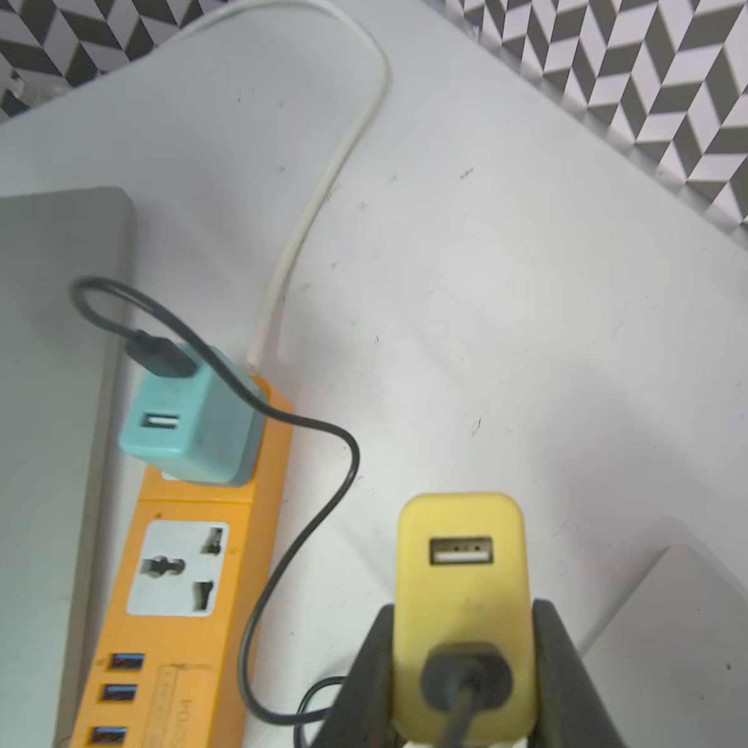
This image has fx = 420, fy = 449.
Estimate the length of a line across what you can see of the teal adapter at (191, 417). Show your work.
True size ≈ 5.0 cm
Edges: (137, 394), (258, 445)
Size in the image = √((258 − 137)² + (445 − 394)²) = 131 px
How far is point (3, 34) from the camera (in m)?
0.311
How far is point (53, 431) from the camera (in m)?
0.212
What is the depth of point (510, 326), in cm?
26.2
